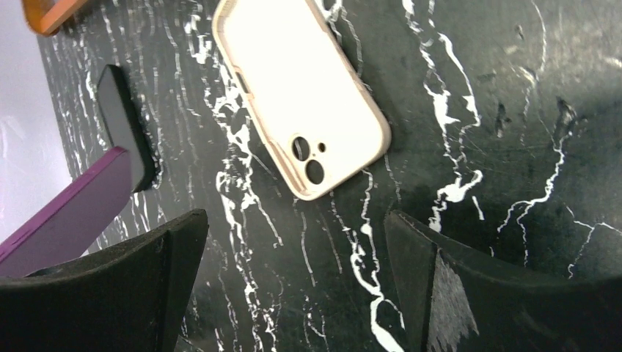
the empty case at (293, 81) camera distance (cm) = 19.8
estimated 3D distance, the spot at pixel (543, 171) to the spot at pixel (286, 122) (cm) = 14.1
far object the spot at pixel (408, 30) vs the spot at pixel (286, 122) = spot at pixel (286, 122)
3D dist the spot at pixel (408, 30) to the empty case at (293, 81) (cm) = 7.5
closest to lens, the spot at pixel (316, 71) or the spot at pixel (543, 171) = spot at pixel (543, 171)
